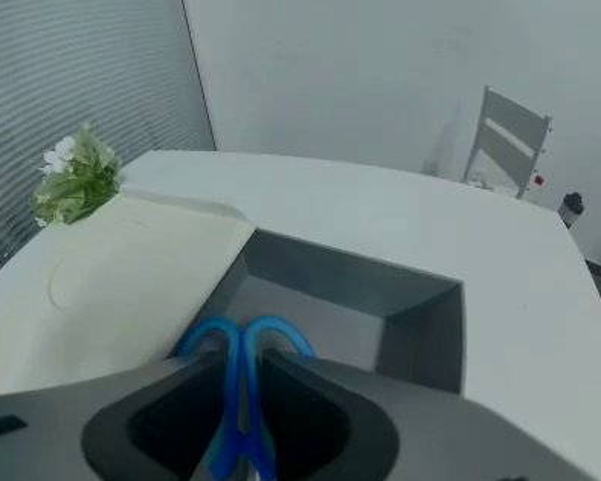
What is the depth value of the open dark grey container at 427,316? Answer: 0.141 m.
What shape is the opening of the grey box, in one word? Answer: Rectangular
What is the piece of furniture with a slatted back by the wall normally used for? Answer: It is normally used for sitting on.
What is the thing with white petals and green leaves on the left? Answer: It is a bunch of white flowers with green leaves.
How far away does the spot at 154,174 sit from the point where this was shot? Answer: 0.344 m.
